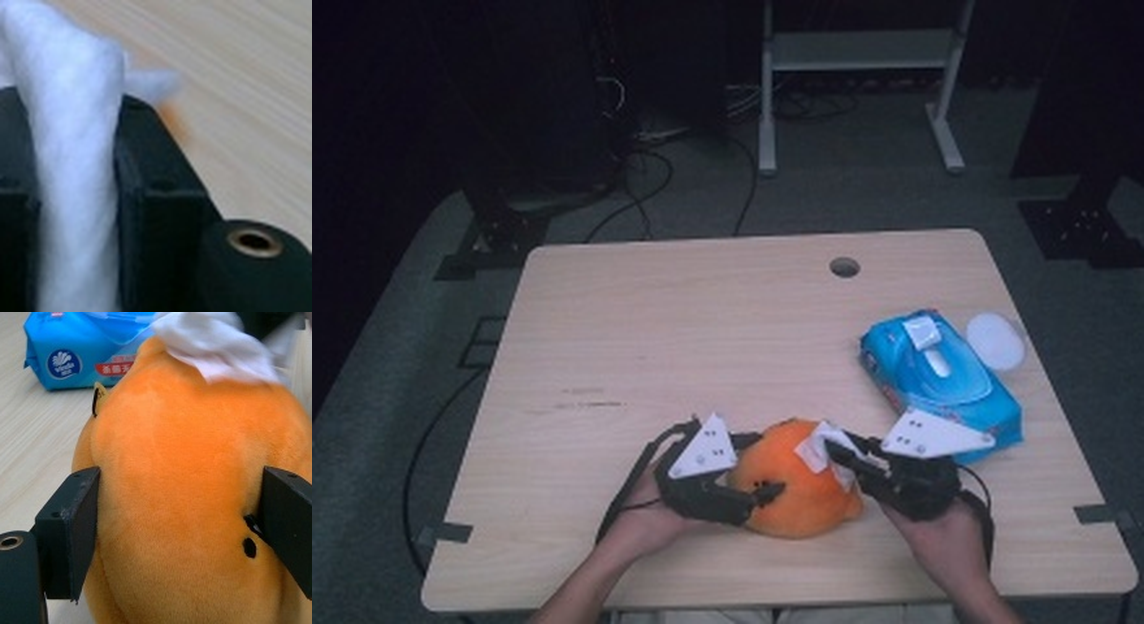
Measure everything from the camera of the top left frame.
**Could you check if the surface at 93,186 is closer to the camera than 10 centimetres?**
Yes.

**How far do you reckon the white wipe at pixel 73,180 is from the surface at 128,252? Give it in centimeters.**
1.2 centimetres.

**Quick one: depth of the white wipe at pixel 73,180? Give it in centimeters.**
8.4 centimetres.

**Say which is more distant from the camera: the surface at 276,10 or the surface at 200,267.**
The surface at 276,10.

**Checking: how far is the surface at 64,287 from my camera right now? Give it in centimeters.**
8.0 centimetres.

